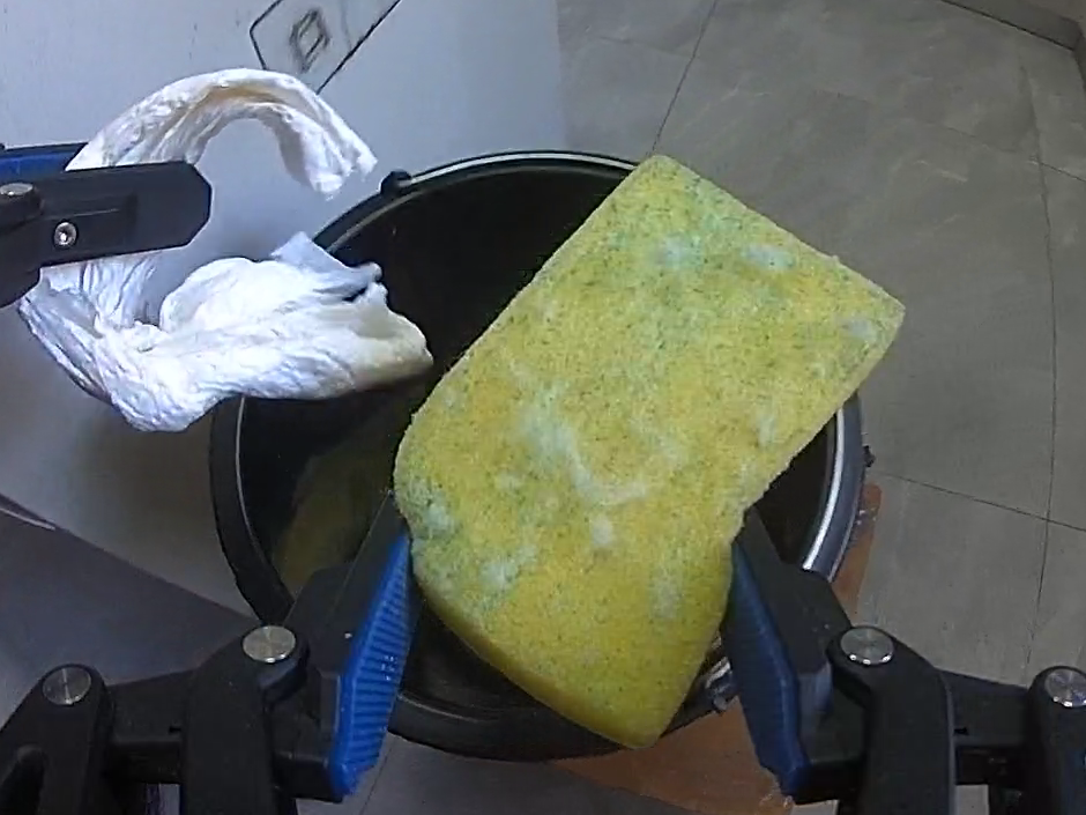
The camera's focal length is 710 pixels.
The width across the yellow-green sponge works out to 55 mm.
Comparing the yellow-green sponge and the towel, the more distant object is the towel.
